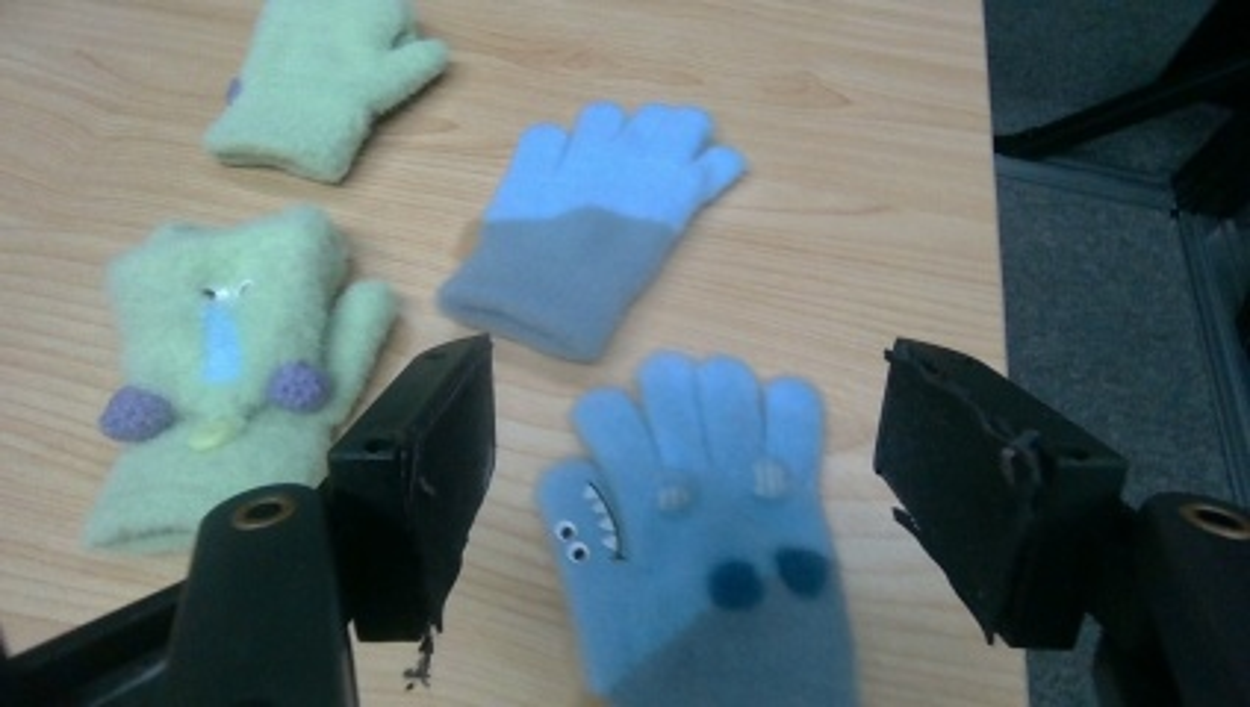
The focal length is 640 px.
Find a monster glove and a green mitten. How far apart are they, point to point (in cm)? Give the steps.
Monster glove: at (691, 549), depth: about 17.0 cm
Green mitten: at (249, 346), depth: about 18.7 cm
Offset across the image: about 13.9 cm
Depth offset = 18.7 - 17.0 = 1.7 cm
Total distance = sqrt(offset across the image^2 + depth offset^2) = sqrt(13.9^2 + 1.7^2) = 14.0 cm
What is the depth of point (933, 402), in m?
0.086
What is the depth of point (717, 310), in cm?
22.4
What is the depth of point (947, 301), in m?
0.228
